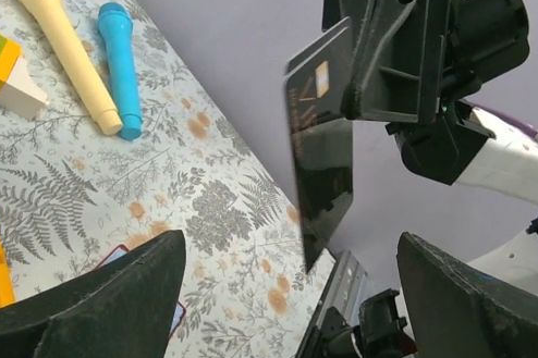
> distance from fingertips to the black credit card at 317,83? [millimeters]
55
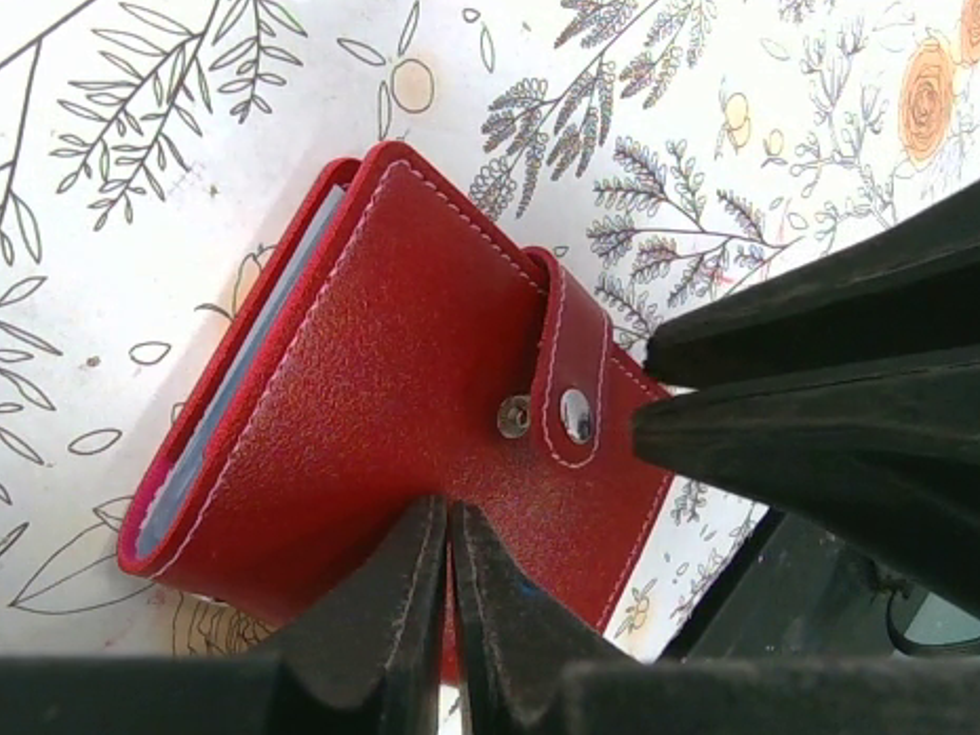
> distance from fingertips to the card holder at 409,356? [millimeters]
31
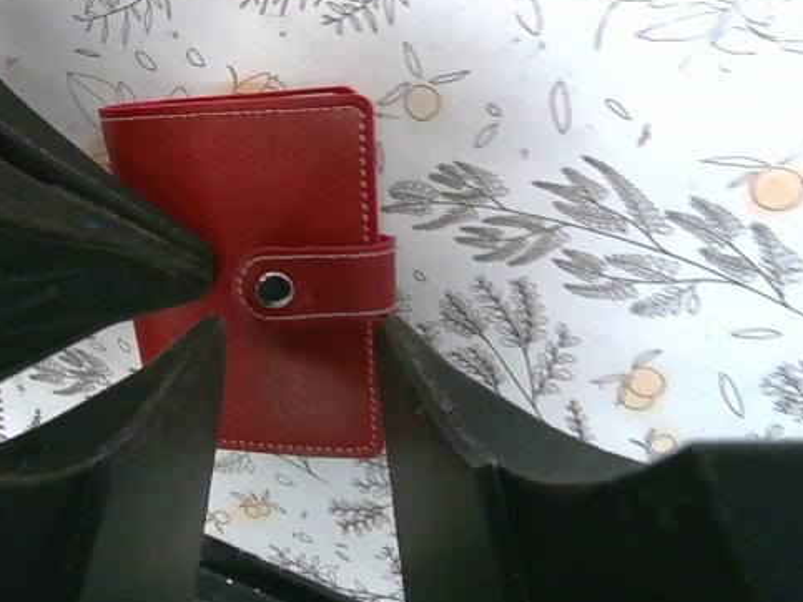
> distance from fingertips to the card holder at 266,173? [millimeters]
48
